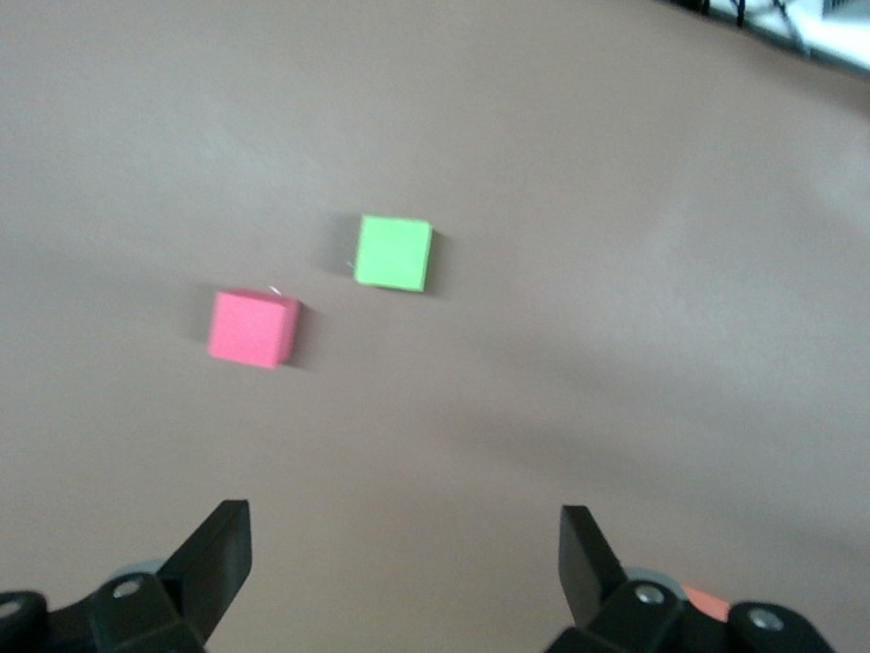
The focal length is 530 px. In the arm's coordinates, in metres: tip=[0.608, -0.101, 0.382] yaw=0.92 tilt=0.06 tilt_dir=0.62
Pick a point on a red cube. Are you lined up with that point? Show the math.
Red cube: pixel (254, 328)
Where the gripper would land: (409, 354)
Gap right in the image ~ -0.139 m
Gap up in the image ~ 0.035 m
Image right, in the arm's axes = (cos(yaw), sin(yaw)) = (cos(0.92), sin(0.92)) = (0.606, 0.796)
Image up, in the arm's axes = (-sin(yaw), cos(yaw)) = (-0.796, 0.606)
Move = gap right * image right + gap up * image up = -0.139 * (0.606, 0.796) + 0.035 * (-0.796, 0.606) = (-0.112, -0.089) m
New position = tip + move = (0.608, -0.101) + (-0.112, -0.089) = (0.496, -0.190) m
Distance to move = sqrt((-0.112)**2 + (-0.089)**2) = 0.143 m
Lined up (within 0.02 m)? 0.143 >= 0.02, so no
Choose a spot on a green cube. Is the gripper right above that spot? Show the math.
Green cube: pixel (396, 253)
Where the gripper would land: (409, 354)
Gap right in the image ~ -0.009 m
Gap up in the image ~ 0.100 m
Image right, in the arm's axes = (cos(yaw), sin(yaw)) = (cos(0.92), sin(0.92)) = (0.606, 0.796)
Image up, in the arm's axes = (-sin(yaw), cos(yaw)) = (-0.796, 0.606)
Move = gap right * image right + gap up * image up = -0.009 * (0.606, 0.796) + 0.100 * (-0.796, 0.606) = (-0.085, 0.053) m
New position = tip + move = (0.608, -0.101) + (-0.085, 0.053) = (0.523, -0.048) m
Distance to move = sqrt((-0.085)**2 + 0.053**2) = 0.100 m
Lined up (within 0.02 m)? 0.100 >= 0.02, so no
